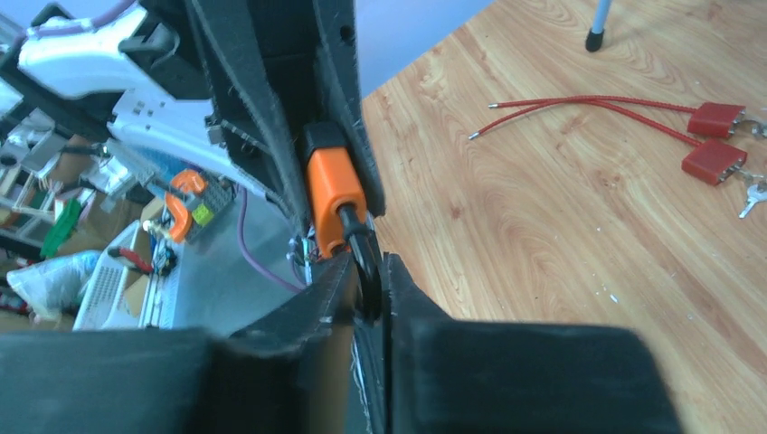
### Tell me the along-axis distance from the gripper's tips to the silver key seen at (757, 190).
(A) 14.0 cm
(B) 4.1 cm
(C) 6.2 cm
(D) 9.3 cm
A

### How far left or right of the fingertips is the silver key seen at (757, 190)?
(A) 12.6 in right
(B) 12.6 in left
A

